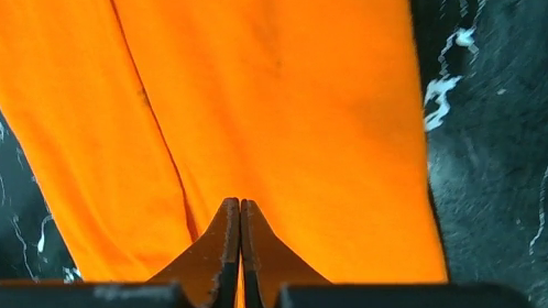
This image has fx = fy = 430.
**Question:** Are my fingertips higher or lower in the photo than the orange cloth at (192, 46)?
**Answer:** The fingertips are lower in the photo.

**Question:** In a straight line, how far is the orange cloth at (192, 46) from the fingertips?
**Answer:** From the fingertips, the distance to the orange cloth comes to 7.8 centimeters.

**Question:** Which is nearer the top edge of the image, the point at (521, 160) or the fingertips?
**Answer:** The point at (521, 160) is nearer the top of the image than the fingertips.

